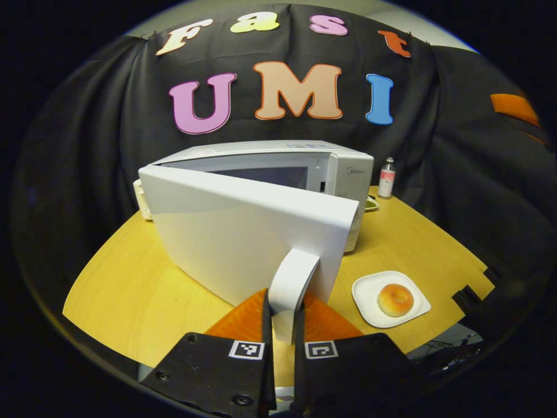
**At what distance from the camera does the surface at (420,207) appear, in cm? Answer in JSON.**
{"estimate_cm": 89.6}

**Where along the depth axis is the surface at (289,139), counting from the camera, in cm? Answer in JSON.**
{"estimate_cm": 71.7}

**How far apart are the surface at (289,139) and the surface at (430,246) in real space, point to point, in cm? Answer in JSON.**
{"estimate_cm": 68.3}

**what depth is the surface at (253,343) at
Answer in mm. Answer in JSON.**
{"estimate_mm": 63}

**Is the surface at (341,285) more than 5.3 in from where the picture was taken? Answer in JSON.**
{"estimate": true}

